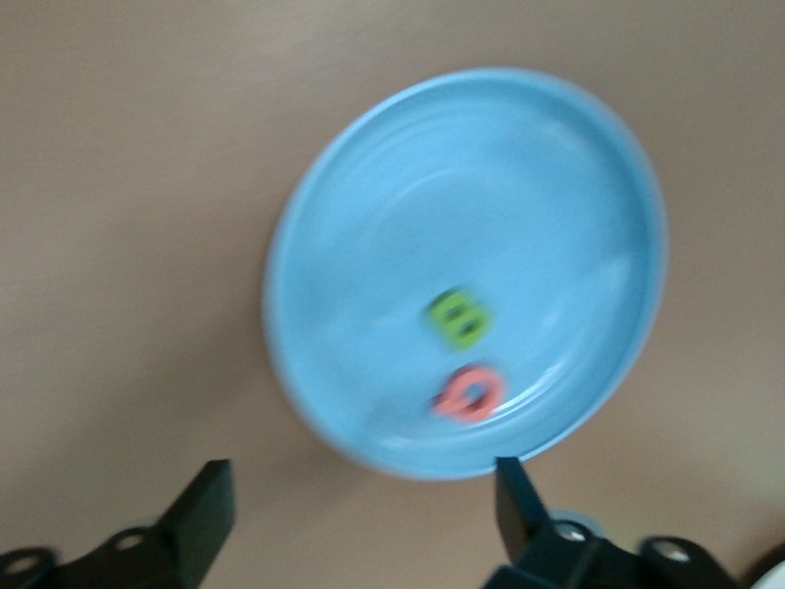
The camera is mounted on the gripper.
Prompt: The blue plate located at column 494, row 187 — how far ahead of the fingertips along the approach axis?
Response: 81 mm

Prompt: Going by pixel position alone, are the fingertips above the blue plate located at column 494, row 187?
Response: no

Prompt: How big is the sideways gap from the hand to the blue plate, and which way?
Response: right: 60 mm

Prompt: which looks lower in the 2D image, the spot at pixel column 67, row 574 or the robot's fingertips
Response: the spot at pixel column 67, row 574

